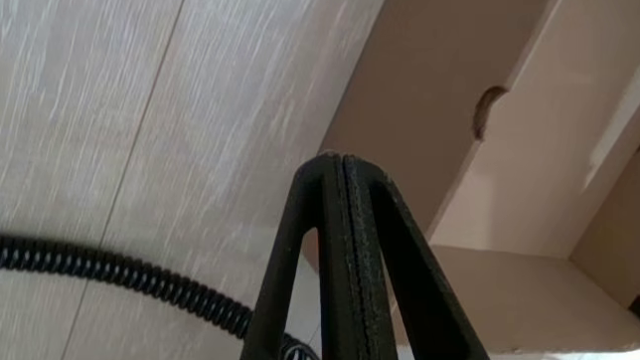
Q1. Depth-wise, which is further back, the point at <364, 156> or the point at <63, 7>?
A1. the point at <364, 156>

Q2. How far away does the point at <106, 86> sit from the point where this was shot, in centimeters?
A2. approx. 36.0 cm

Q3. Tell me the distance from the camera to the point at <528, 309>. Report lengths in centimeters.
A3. approx. 49.3 cm

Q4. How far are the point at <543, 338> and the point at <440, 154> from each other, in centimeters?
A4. approx. 18.9 cm

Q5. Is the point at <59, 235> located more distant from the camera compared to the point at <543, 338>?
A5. nope

